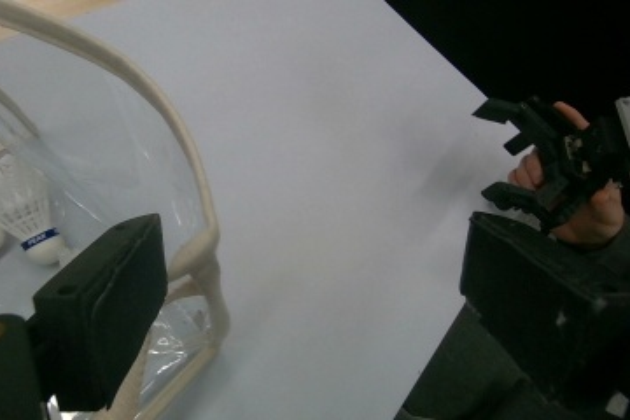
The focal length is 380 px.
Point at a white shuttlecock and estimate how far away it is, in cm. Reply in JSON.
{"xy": [2, 188], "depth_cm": 28.2}
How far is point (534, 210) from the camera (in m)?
0.344
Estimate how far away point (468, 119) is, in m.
0.532
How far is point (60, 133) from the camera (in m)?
0.340
